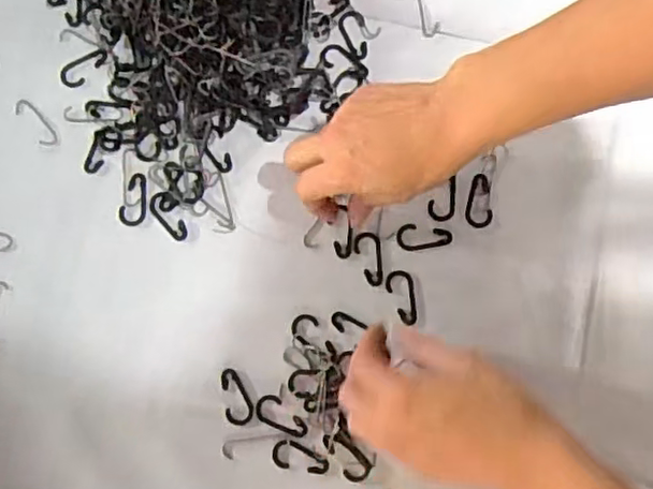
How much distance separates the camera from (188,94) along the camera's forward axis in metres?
0.47

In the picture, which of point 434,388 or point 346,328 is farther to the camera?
point 346,328

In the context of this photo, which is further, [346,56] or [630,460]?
[346,56]

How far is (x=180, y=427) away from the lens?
43.5 cm

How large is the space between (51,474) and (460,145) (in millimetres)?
320

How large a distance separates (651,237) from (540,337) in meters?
0.10

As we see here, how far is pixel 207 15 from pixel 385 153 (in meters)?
0.17

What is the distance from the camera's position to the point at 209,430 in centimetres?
43.4

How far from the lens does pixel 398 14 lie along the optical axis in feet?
1.58

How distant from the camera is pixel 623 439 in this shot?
0.43m

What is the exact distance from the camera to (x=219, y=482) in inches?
16.86

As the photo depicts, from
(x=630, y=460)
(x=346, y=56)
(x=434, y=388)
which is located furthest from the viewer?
(x=346, y=56)

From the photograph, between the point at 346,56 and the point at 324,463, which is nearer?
the point at 324,463

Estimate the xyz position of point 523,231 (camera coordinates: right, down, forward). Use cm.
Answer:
(13.2, -0.9, 45.2)

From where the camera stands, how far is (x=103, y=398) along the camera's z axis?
434mm

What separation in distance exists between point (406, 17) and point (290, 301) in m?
0.22

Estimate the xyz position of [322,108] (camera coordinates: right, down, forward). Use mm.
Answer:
(-3, -95, 471)

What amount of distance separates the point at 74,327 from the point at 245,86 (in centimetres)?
19.9

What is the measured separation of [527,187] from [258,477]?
26.1 cm

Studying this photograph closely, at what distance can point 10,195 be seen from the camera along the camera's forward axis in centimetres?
46.3

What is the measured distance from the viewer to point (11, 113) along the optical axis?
472 millimetres

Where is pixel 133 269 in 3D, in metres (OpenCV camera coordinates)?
(-0.131, 0.017, 0.456)

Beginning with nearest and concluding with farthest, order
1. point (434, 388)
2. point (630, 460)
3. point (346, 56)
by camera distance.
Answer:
point (434, 388), point (630, 460), point (346, 56)
